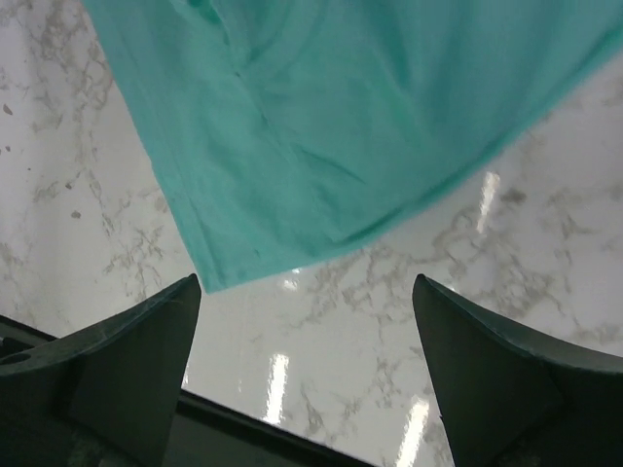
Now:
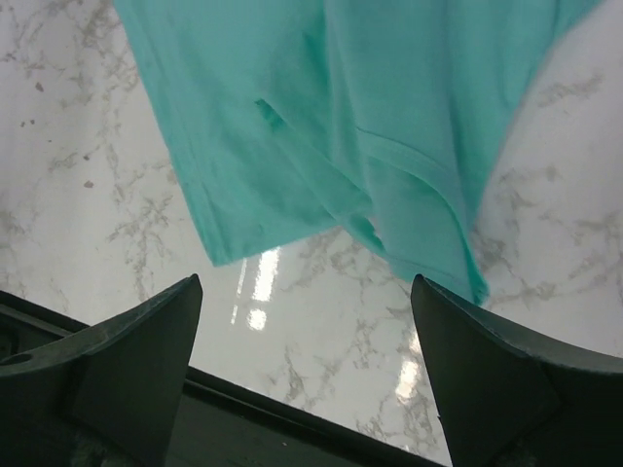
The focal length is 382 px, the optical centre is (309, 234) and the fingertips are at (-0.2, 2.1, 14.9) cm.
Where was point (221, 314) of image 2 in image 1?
[227, 348]
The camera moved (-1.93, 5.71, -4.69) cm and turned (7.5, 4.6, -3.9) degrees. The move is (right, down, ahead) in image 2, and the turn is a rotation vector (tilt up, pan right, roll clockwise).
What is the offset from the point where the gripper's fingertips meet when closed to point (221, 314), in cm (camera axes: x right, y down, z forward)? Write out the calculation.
Match in image 1: (227, 348)
Lens distortion: small
Corrected for the turn = (227, 348) rotated by (-7.5, -4.6, 3.9) degrees = (179, 401)
Shift in y = 401 - 314 = 87 px
Pixels from centre = 401 - 234 = 167 px
Depth = (focal length × move down - pixels from centre × move ahead) / shift = (382 × 5.71 - 167 × (-4.69)) / 87 = (2181.22 - (-783.23)) / 87 = 2964.45 / 87 = 34.1 cm
Right of the camera = (x - centre x) × depth / focal length = (221 - 309) × 34.1 / 382 = -7.9 cm
Down from the camera = (y - centre y) × depth / focal length = (314 - 234) × 34.1 / 382 = 7.1 cm
From the fingertips = (right, down, depth) - fingertips = (-7.9, 7.1, 34.1) - (-0.2, 2.1, 14.9) = (-7.7, 5.0, 19.2) cm
Between the fingers? no
